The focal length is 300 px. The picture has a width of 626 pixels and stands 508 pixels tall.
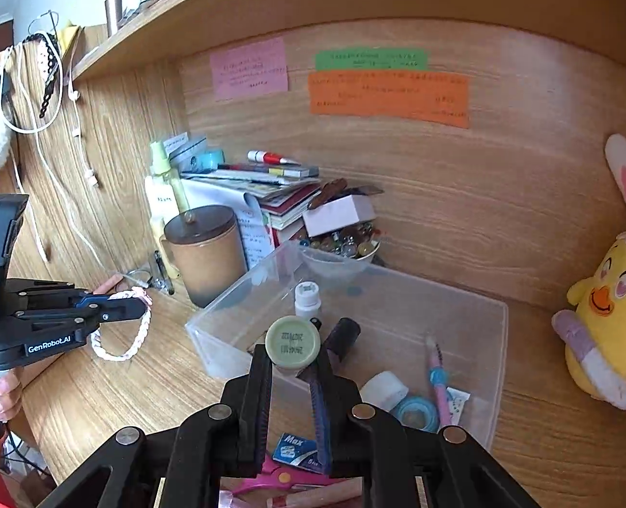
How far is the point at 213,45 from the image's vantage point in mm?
363

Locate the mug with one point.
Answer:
(206, 256)

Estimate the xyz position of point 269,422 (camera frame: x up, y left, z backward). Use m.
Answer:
(-0.150, 0.037, -0.235)

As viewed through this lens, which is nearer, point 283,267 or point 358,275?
point 358,275

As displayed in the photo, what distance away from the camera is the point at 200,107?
0.464m

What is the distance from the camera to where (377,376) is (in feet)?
0.753

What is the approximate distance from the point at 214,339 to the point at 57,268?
327mm

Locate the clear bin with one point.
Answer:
(500, 348)

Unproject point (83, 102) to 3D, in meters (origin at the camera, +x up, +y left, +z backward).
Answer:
(0.240, 0.330, -0.305)

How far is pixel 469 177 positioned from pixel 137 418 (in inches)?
17.97

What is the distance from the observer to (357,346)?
0.308 metres

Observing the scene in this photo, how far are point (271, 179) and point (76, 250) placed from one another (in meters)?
0.324

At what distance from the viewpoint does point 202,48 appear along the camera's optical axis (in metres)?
0.367

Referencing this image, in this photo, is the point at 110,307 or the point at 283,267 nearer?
the point at 110,307

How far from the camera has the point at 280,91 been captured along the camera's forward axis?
385mm

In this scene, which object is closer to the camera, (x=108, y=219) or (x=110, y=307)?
(x=110, y=307)

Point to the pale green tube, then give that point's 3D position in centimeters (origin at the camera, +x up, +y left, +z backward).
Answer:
(292, 343), at (-3.4, 0.8, -11.2)

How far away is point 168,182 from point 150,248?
194mm

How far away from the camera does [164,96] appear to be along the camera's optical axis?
1.412ft

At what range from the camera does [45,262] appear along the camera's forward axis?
1.019ft
